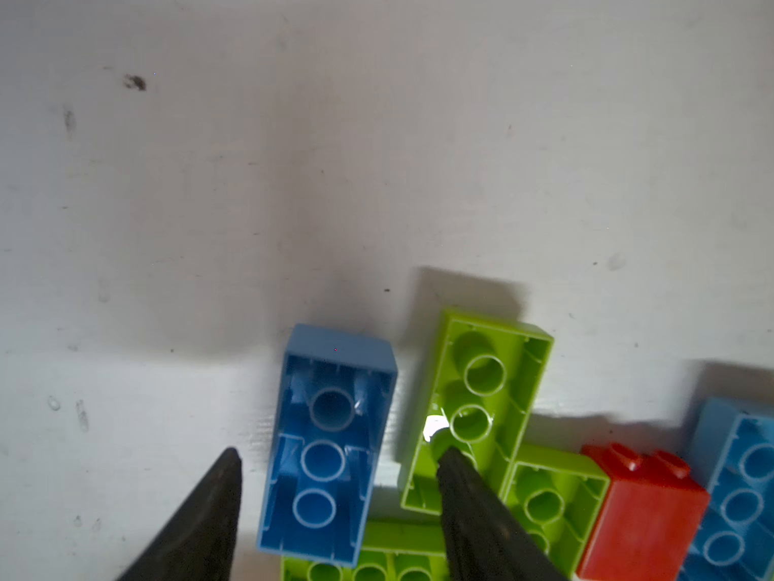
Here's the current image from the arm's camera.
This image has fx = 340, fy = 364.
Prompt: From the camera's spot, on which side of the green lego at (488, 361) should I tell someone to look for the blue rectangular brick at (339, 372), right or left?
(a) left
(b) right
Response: a

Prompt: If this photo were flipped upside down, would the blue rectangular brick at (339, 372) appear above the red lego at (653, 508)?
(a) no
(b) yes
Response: a

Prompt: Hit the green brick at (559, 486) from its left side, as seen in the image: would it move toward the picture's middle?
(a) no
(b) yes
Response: a

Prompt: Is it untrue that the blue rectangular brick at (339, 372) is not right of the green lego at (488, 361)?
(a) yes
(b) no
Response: b

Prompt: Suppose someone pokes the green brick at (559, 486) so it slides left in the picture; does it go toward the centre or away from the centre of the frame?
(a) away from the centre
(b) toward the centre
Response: b

